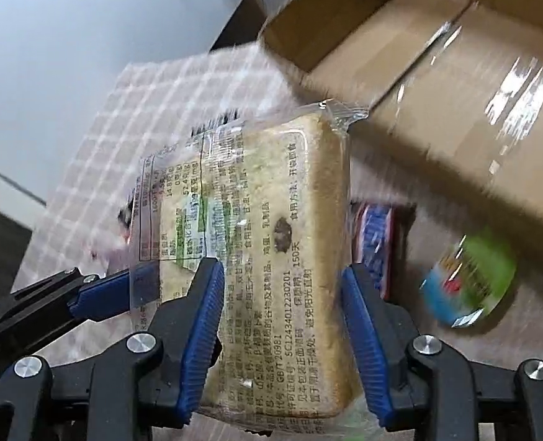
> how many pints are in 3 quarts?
6 pints
> What's the depth of the point at 156,126 in this frame? Give it in cm.
Around 38.4 cm.
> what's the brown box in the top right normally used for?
it's used for storing or shipping things.
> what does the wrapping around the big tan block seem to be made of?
clear plastic
> Estimate depth: the point at 411,46. Give it in cm.
Approximately 25.4 cm.
> Does the point at 530,218 lie farther from the camera than the spot at 471,279?
no
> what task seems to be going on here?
a gripper seems to be grabbing a wrapped package off a cluttered table.
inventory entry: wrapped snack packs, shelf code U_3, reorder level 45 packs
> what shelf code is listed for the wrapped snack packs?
U_3
> Please tell me whether the point at 322,266 or the point at 176,418 is farther from the camera.
Farther: the point at 322,266
